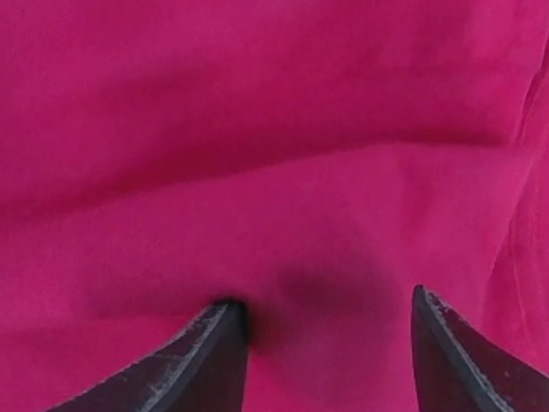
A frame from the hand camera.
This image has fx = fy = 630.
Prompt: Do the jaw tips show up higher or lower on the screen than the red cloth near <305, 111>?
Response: Lower.

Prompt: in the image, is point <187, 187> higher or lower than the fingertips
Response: Higher.

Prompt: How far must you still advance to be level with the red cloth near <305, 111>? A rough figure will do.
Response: About 7 centimeters.

